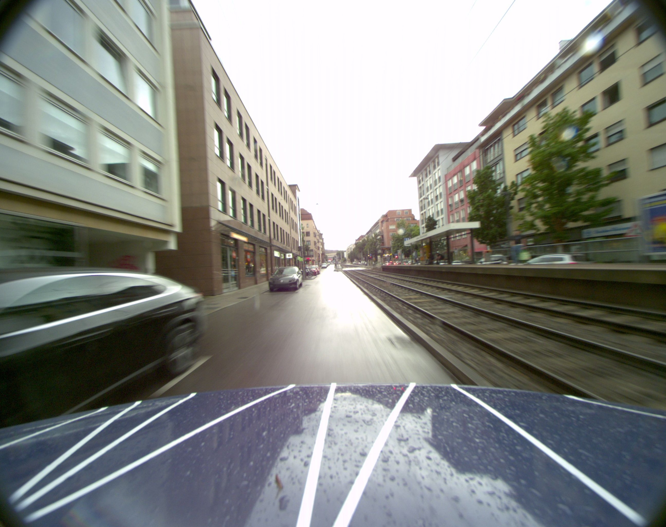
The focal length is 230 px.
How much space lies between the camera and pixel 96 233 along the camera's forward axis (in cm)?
647

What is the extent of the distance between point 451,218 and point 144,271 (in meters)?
41.8

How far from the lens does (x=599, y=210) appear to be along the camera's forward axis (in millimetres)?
17829

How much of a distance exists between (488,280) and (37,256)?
56.6 ft

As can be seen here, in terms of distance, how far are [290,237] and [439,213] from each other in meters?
27.7

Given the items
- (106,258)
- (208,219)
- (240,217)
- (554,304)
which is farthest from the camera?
(240,217)

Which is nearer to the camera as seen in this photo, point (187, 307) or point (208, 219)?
point (187, 307)

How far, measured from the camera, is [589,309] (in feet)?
21.2

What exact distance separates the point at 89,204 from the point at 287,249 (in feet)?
87.5

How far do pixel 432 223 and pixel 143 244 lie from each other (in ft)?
127

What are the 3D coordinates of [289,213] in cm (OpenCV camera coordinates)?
(-699, -828, 3662)

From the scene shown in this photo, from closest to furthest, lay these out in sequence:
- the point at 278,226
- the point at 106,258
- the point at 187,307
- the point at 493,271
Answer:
the point at 187,307, the point at 106,258, the point at 493,271, the point at 278,226

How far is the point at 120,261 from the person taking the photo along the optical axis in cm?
933

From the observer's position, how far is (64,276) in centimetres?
585

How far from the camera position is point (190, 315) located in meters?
3.80

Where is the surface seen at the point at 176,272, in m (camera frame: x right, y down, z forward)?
(-8.43, 0.32, 12.52)

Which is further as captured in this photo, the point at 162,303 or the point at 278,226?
the point at 278,226

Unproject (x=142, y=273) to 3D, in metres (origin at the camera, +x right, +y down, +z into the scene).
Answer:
(-7.68, 0.31, 9.34)

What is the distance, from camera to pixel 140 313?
9.59 feet

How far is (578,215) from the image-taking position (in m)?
16.1

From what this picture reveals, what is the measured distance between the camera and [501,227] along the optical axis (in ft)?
80.7

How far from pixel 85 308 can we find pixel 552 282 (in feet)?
42.0

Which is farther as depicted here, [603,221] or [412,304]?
[603,221]
